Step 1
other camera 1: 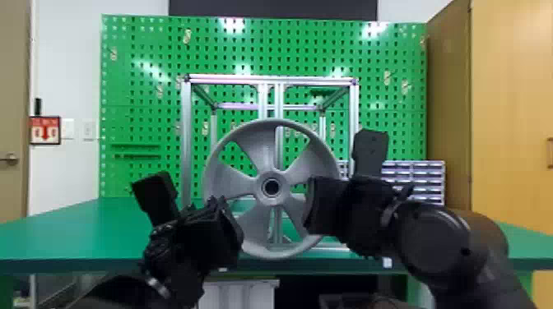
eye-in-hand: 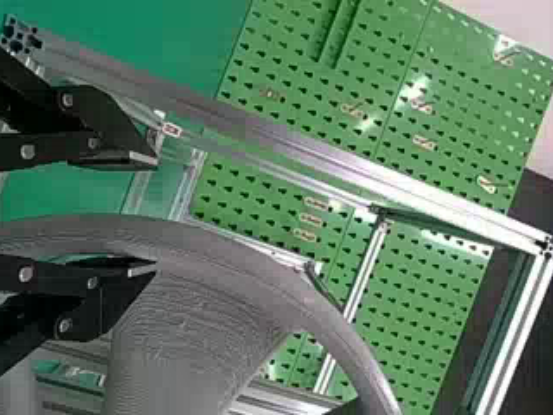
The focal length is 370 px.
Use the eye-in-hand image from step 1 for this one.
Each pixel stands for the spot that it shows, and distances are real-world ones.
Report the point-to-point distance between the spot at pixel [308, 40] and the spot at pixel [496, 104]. 64.8 cm
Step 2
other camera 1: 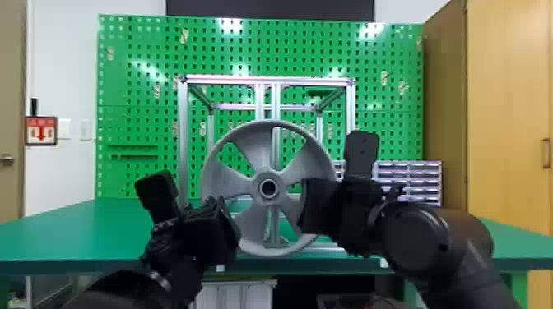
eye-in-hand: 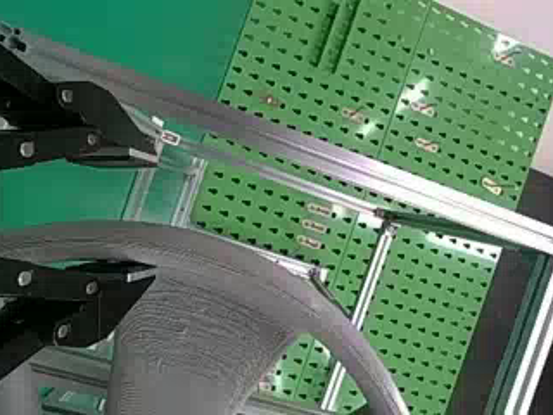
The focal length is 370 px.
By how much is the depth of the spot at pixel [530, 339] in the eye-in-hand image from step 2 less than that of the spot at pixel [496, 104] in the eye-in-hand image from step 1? 88.8 cm
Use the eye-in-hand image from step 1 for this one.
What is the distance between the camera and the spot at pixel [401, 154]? 113.9 cm
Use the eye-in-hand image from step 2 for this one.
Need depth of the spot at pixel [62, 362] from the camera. 38.3 cm
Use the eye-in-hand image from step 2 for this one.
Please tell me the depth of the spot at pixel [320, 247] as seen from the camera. 110.7 cm
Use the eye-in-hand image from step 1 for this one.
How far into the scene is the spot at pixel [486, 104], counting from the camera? 116.0 cm
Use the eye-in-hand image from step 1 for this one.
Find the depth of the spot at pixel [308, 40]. 110.6 cm
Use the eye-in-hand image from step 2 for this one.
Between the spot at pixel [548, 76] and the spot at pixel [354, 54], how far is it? 68.3 cm
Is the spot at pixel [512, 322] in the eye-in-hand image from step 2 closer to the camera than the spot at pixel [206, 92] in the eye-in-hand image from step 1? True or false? false
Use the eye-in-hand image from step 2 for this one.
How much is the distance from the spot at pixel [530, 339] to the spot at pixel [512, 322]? 113.3 cm
